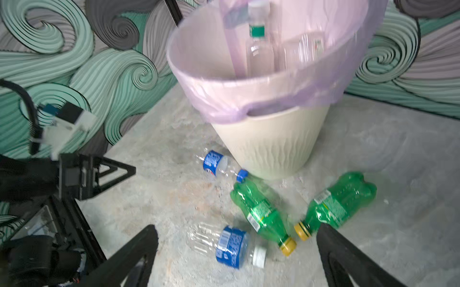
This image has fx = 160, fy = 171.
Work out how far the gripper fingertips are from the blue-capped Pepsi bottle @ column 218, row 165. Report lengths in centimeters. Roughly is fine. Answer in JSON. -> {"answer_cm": 31}
